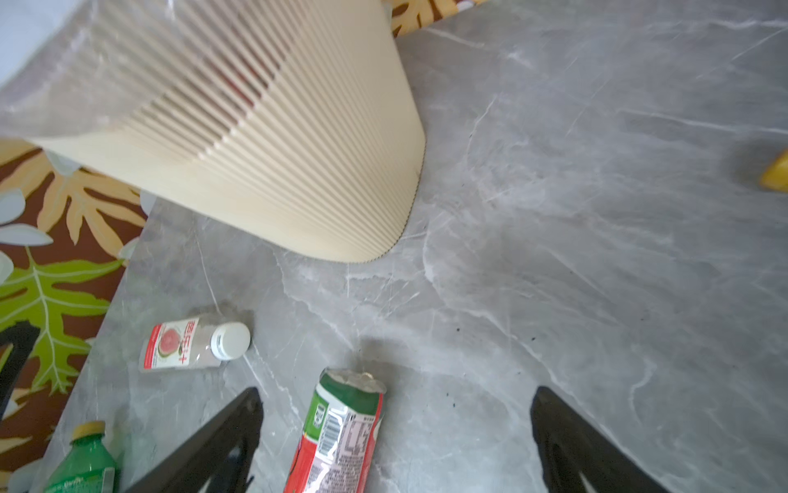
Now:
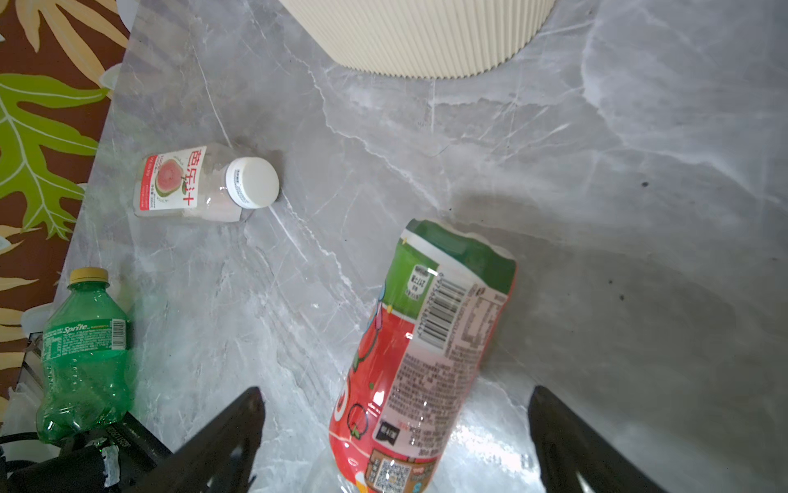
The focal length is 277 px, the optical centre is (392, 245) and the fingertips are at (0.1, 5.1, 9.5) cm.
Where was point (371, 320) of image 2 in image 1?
[297, 443]
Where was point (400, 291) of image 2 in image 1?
[311, 422]
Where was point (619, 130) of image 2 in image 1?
[443, 296]
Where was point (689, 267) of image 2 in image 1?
[483, 381]
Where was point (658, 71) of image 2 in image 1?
[457, 262]
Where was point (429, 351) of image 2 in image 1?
[325, 461]
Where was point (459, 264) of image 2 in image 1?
[339, 402]
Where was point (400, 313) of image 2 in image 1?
[310, 437]
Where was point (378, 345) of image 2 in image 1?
[298, 461]
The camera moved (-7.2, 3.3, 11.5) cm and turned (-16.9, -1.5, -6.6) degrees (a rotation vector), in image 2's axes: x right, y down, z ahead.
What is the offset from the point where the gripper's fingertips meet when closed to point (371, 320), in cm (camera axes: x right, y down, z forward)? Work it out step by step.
Match in image 1: (297, 443)
Lens distortion: small
Corrected for the turn = (297, 443) rotated by (16.9, 1.5, 6.6) degrees = (303, 328)
Parallax in x = 303 − 371 = -68 px
Pixels from centre = 303 − 392 = -89 px
Depth = (focal length × move right − pixels from centre × move ahead) / parallax = (277 × (-7.2) − (-89) × 11.5) / (-68) = (-1994.4 − (-1023.5)) / (-68) = -970.9 / (-68) = 14.3 cm
Right of the camera ≈ -1.1 cm
Down from the camera ≈ 3.6 cm
From the fingertips = (right, down, depth) − fingertips = (-1.1, 3.6, 14.3) − (0.1, 5.1, 9.5) = (-1.2, -1.5, 4.8) cm
Would closing now pinch that exact spot? no
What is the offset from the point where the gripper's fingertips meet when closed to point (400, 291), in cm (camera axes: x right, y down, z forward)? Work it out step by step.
Match in image 1: (311, 422)
Lens distortion: small
Corrected for the turn = (311, 422) rotated by (16.9, 1.5, 6.6) degrees = (315, 314)
Parallax in x = 315 − 400 = -85 px
Pixels from centre = 315 − 392 = -77 px
Depth = (focal length × move right − pixels from centre × move ahead) / parallax = (277 × (-7.2) − (-77) × 11.5) / (-85) = (-1994.4 − (-885.5)) / (-85) = -1108.9 / (-85) = 13.0 cm
Right of the camera = (x − centre x) × depth / focal length = (400 − 392) × 13.0 / 277 = 0.4 cm
Down from the camera = (y − centre y) × depth / focal length = (291 − 245) × 13.0 / 277 = 2.2 cm
From the fingertips = (right, down, depth) − fingertips = (0.4, 2.2, 13.0) − (0.1, 5.1, 9.5) = (0.3, -2.9, 3.5) cm
Would closing now pinch that exact spot? no
